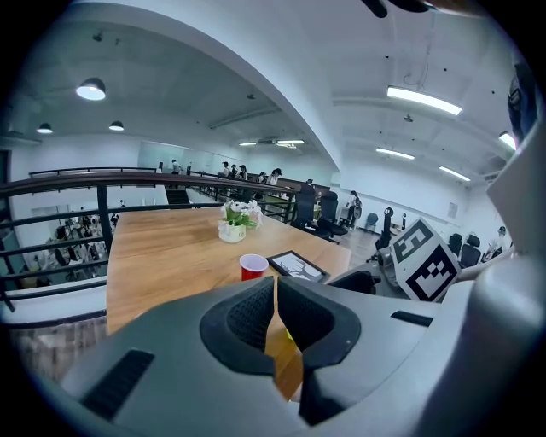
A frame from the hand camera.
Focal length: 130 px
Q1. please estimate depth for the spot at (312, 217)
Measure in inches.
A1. 94.0in from the camera.

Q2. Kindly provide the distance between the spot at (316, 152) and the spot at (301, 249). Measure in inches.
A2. About 238.2in apart.

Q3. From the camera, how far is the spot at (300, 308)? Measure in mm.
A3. Maybe 73mm.

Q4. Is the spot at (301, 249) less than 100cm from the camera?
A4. yes

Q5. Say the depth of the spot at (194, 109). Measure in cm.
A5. Roughly 358.9cm from the viewpoint.

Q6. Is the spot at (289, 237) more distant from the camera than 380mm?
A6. yes

